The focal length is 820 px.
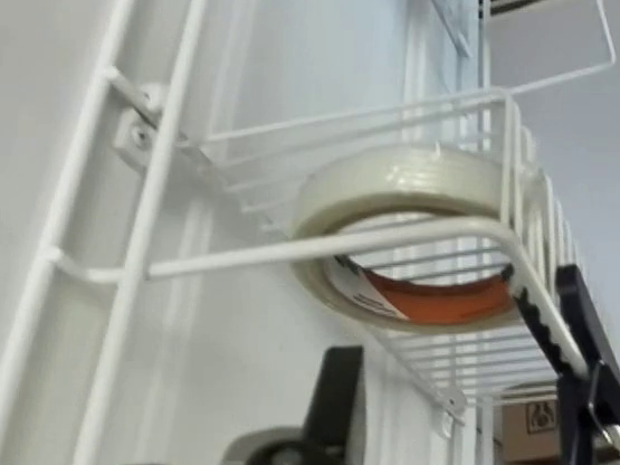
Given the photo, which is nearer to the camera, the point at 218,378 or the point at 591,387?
the point at 591,387

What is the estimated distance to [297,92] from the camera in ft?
1.25

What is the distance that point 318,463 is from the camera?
115mm

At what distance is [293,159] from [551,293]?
5.90 inches

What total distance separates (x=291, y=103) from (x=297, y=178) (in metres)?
0.04

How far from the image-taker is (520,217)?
0.721 ft

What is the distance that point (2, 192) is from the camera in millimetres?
244

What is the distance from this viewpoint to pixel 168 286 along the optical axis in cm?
28.7

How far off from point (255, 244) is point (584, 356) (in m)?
0.14

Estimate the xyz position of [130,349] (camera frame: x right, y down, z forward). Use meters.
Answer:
(-0.055, 0.037, 0.266)

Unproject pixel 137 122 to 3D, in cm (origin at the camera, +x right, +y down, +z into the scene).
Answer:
(-5.6, -3.6, 28.5)

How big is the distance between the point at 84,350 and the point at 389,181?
10.4cm

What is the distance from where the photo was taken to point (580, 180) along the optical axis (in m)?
1.23

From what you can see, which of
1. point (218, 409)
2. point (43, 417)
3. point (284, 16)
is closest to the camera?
point (43, 417)

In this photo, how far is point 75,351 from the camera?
0.832ft

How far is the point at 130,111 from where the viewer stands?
284mm

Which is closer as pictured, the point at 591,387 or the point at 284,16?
the point at 591,387

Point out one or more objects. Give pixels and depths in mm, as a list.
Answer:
- tape roll [407,183]: 246 mm
- clip [588,394]: 246 mm
